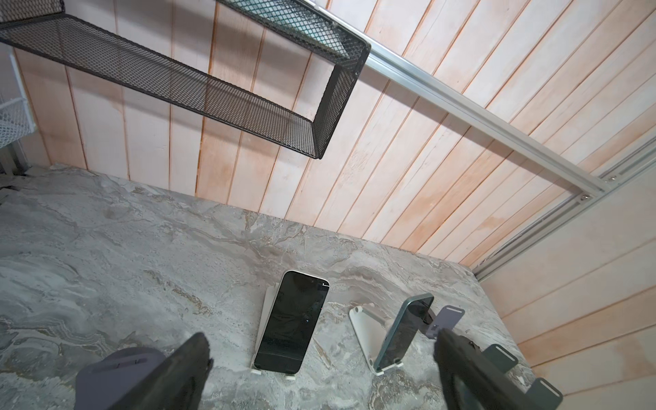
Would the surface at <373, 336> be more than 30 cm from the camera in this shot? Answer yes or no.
yes
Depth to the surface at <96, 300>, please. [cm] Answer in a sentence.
From the viewpoint of this photo, the surface at <96, 300> is 31.7 cm away.
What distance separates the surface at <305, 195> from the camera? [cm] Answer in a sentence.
The depth of the surface at <305, 195> is 54.0 cm.
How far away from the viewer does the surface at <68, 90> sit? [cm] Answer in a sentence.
Along the camera's viewing axis, the surface at <68, 90> is 35.9 cm out.
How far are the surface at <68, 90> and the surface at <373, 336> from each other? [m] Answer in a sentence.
In the real scene, the surface at <68, 90> and the surface at <373, 336> are separated by 0.649 m, point to point.
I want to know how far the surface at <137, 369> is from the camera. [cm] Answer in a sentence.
From where the picture was taken, the surface at <137, 369> is about 22.6 cm away.
